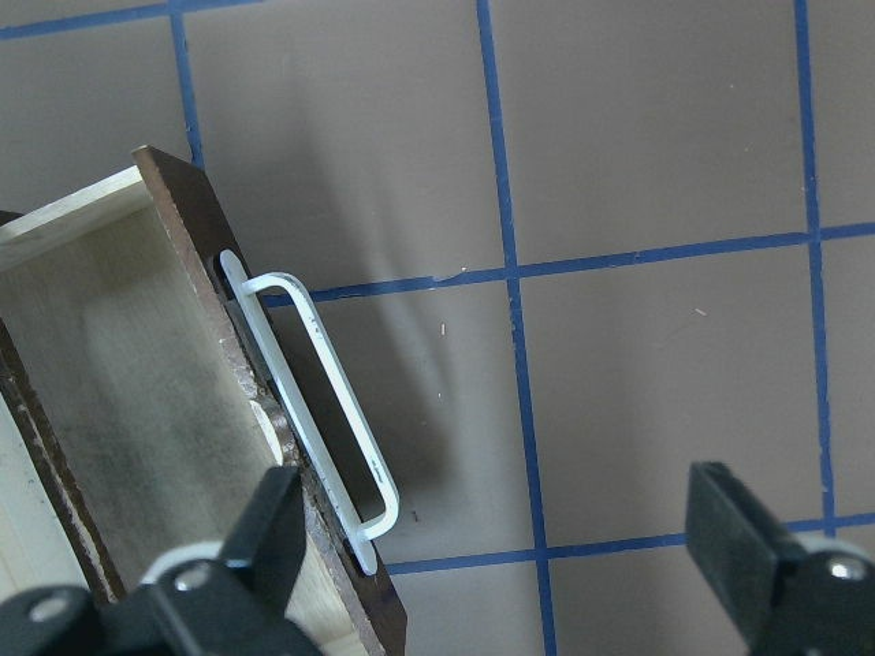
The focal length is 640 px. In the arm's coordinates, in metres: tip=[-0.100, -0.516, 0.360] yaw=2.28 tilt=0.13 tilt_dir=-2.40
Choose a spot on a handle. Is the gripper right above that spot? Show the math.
Handle: pixel (345, 395)
Where the gripper would land: (476, 339)
Error right in the image: about -0.076 m
Error up in the image: about -0.015 m
Image right, in the arm's axes = (cos(yaw), sin(yaw)) = (cos(2.28), sin(2.28)) = (-0.651, 0.759)
Image up, in the arm's axes = (-sin(yaw), cos(yaw)) = (-0.759, -0.651)
Move = error right * image right + error up * image up = -0.076 * (-0.651, 0.759) + (-0.015) * (-0.759, -0.651) = (0.061, -0.048) m
Goal = tip + move = (-0.100, -0.516) + (0.061, -0.048) = (-0.039, -0.564) m
Distance to move = sqrt(0.061^2 + (-0.048)^2) = 0.078 m
Lined up (within 0.02 m)? 0.078 >= 0.02, so no
